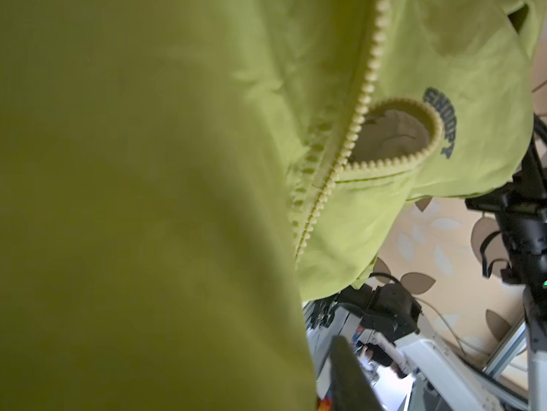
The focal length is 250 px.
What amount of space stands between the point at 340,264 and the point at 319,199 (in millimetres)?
74

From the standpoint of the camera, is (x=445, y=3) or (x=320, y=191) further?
(x=445, y=3)

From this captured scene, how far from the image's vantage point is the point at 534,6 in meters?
0.169

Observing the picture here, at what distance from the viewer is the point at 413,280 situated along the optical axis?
726 millimetres

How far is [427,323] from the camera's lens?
420 millimetres

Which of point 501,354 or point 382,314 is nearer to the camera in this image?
point 382,314

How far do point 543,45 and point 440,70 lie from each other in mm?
541

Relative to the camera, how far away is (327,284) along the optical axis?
17.9 centimetres

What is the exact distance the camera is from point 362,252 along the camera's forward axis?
16.2 centimetres

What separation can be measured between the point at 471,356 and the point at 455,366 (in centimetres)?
42.3

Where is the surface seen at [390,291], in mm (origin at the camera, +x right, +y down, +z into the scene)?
(220, 149, 446)

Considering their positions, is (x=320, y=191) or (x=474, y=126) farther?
(x=474, y=126)

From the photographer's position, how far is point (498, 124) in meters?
0.187

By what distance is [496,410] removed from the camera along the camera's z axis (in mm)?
374

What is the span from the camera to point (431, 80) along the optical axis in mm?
173

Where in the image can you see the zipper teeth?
(362,111)

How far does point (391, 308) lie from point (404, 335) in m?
0.046

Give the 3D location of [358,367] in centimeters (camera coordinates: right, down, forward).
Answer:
(2.6, 4.6, 7.3)
